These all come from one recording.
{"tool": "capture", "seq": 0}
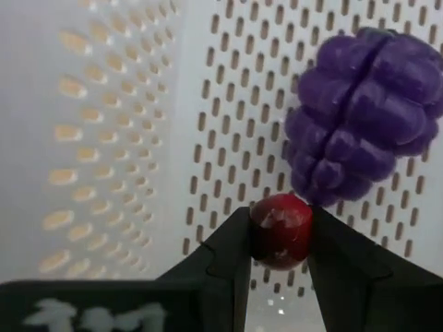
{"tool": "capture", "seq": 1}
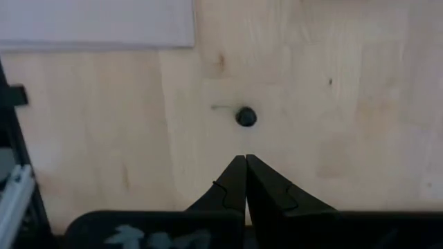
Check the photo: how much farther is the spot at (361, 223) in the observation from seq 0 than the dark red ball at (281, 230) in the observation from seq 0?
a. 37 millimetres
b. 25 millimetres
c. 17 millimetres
a
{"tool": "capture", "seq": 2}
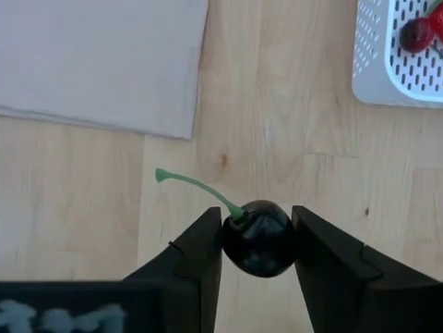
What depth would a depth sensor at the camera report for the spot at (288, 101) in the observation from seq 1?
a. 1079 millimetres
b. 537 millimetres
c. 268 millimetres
c
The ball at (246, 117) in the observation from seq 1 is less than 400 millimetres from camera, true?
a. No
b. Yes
b
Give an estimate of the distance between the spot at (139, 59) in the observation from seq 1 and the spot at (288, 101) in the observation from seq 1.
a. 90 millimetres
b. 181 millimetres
b
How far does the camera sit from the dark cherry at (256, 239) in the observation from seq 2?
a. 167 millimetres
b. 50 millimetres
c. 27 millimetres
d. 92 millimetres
d
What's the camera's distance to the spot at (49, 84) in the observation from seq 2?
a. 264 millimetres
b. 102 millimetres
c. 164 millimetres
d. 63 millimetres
a
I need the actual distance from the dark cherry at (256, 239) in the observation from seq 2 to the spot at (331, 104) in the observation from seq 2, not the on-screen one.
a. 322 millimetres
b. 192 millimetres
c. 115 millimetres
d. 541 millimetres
b
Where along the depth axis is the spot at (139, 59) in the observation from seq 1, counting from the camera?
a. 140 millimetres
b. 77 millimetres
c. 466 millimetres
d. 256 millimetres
d
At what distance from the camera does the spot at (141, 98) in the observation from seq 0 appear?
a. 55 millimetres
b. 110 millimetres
b
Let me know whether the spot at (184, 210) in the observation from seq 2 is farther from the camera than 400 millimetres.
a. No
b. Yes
a
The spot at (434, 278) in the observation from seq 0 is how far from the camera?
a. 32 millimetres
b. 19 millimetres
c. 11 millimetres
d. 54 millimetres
d
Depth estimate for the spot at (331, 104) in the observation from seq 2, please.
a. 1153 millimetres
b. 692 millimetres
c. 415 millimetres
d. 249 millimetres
d
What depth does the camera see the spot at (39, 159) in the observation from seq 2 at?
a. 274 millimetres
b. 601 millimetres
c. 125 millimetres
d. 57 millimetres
a
